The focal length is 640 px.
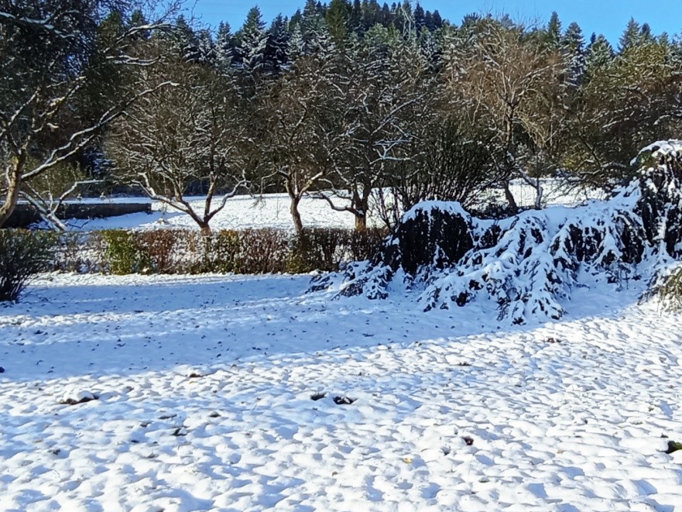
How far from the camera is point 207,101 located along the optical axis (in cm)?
2299

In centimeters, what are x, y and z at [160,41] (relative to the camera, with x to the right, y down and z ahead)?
(-573, -712, 2212)

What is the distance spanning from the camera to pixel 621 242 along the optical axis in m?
11.3

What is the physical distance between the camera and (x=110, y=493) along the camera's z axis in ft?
13.5

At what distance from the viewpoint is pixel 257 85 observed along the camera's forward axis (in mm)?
26519

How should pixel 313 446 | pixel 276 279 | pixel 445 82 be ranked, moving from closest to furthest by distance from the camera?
pixel 313 446 < pixel 276 279 < pixel 445 82

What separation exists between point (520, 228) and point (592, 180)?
9643 millimetres

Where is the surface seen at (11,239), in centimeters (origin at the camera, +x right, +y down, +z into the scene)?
(-601, -35, 1324)

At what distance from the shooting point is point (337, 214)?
33.3 metres

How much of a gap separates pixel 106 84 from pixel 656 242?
13.9m

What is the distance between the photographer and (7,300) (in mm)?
13324

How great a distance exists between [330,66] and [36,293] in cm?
1348

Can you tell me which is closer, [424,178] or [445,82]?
[424,178]

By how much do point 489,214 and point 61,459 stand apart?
11305 mm

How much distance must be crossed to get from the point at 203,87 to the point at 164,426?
770 inches

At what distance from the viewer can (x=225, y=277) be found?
670 inches

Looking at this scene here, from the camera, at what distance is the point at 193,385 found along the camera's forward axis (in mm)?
6675

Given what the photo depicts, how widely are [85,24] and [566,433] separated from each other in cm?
1493

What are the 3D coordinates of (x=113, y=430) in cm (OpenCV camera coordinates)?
(-167, 131, 531)

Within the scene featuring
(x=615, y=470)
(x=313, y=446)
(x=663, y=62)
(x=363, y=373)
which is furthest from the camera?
(x=663, y=62)

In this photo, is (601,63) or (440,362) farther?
(601,63)

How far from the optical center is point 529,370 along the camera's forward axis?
22.2 feet

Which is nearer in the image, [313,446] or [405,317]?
[313,446]
